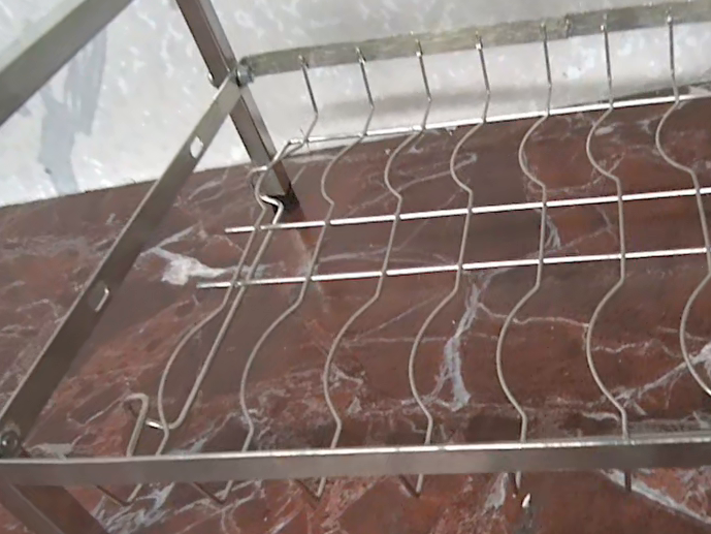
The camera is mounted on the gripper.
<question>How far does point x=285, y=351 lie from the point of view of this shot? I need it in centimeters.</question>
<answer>I'd estimate 36.6cm.</answer>
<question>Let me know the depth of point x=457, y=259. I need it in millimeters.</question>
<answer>Maybe 377mm.</answer>
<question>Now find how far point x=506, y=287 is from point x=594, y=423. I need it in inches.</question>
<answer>roughly 3.7in</answer>
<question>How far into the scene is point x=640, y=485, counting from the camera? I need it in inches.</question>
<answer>It's about 9.7in away.</answer>
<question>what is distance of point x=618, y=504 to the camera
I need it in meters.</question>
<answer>0.245m.</answer>
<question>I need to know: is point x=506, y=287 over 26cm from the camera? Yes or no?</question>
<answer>Yes</answer>
